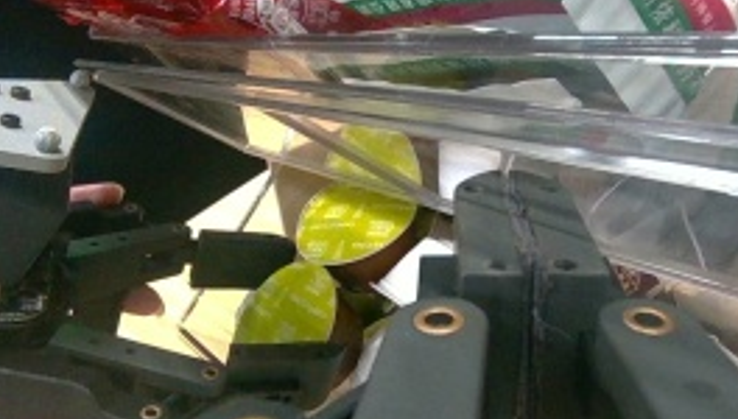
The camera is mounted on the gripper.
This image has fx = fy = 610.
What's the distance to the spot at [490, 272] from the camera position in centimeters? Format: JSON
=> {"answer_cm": 7.9}
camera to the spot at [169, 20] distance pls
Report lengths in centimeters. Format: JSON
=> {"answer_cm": 17.4}
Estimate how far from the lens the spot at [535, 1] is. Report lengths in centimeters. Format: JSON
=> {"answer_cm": 11.2}
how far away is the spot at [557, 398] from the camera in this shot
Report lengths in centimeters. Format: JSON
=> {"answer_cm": 8.0}
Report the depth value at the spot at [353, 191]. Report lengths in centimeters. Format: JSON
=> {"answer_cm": 26.4}
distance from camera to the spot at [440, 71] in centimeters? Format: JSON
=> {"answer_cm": 9.5}
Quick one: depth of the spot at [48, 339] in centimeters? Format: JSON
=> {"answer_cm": 17.9}
